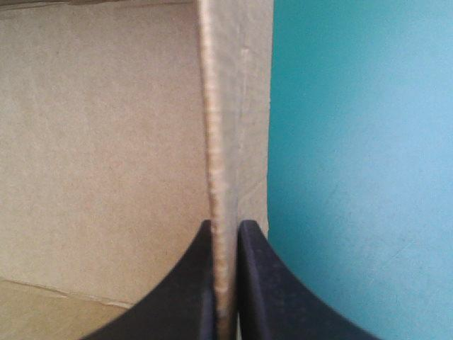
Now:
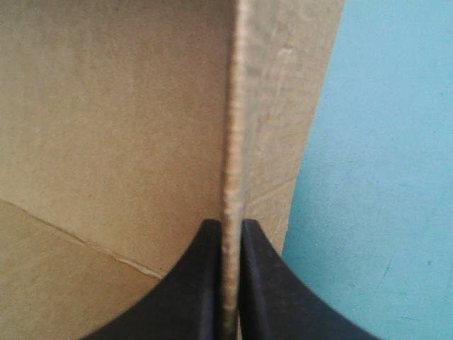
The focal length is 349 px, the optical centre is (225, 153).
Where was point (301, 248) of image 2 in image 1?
hidden
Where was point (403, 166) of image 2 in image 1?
[450, 245]
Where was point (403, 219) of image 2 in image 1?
[442, 303]
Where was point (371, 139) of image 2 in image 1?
[418, 210]
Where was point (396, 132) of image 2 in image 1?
[447, 207]
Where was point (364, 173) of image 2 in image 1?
[405, 245]
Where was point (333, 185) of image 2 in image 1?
[369, 251]
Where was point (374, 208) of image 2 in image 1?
[411, 285]
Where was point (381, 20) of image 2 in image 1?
[446, 88]
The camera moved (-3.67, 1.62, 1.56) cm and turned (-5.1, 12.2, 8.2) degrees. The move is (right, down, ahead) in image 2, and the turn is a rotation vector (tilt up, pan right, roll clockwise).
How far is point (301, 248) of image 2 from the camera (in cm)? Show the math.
Match in image 1: hidden, so can't triangulate
Depth by eye ≈ 35.8 cm
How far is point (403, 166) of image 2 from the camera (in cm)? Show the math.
Match in image 1: (450, 245)
Lens distortion: small
Without the rotation = (450, 245) rotated by (5.1, -12.2, -8.2) degrees = (361, 181)
Shift in x = 361 - 403 = -42 px
Pixels from centre = 361 - 225 = 136 px
Depth = (focal length * move right - pixels from centre * move ahead) / shift = (349 * (-3.67) - 136 * 1.56) / (-42) = (-1280.83 - 212.16) / (-42) = -1492.99 / (-42) = 35.5 cm
